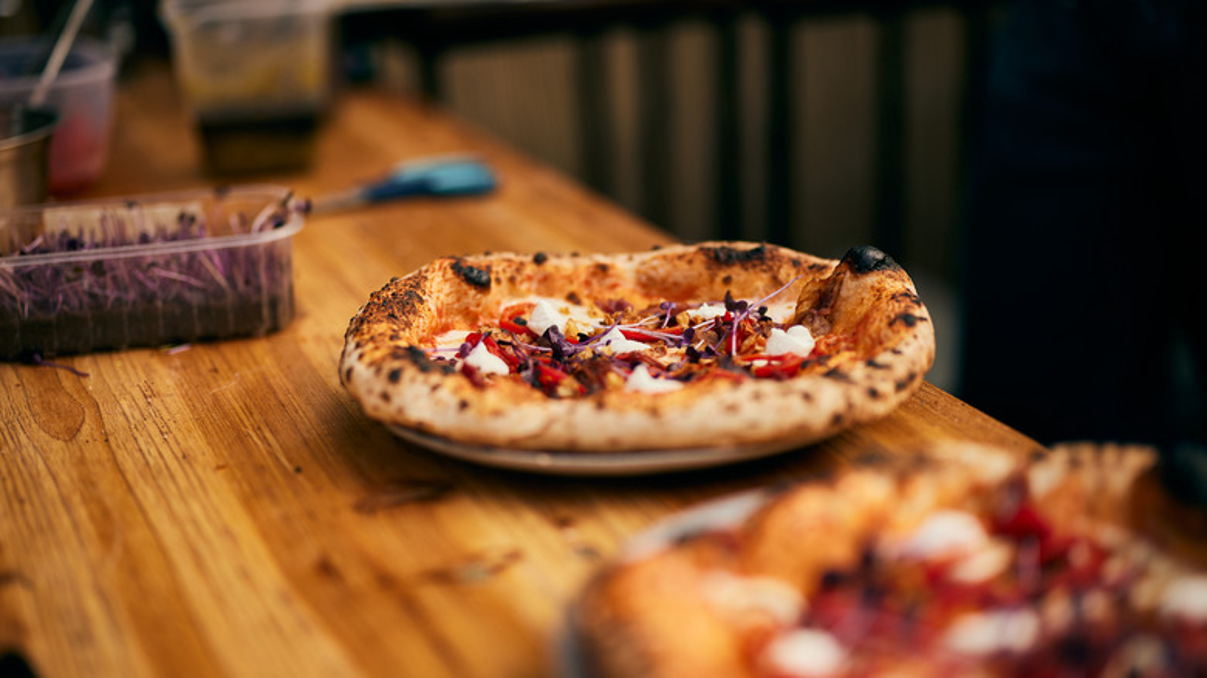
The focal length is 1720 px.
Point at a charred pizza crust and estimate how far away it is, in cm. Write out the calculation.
Location: (627, 414)
Endpoints: (339, 362), (933, 339)
Apparent span = sqrt((933 - 339)^2 + (362 - 339)^2) = 594 px
Actual span ≈ 26.7 cm
Depth = focal length * actual span / apparent span = 1720 * 26.7 / 594 = 77.3 cm
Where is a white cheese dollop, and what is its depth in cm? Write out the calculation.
Location: (992, 632)
Endpoints: (943, 638), (1039, 626)
Apparent span = sqrt((1039 - 943)^2 + (638 - 626)^2) = 97 px
Actual span ≈ 3.4 cm
Depth = focal length * actual span / apparent span = 1720 * 3.4 / 97 = 60.3 cm
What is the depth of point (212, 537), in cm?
74.0
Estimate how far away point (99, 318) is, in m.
0.930
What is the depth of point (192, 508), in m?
0.765
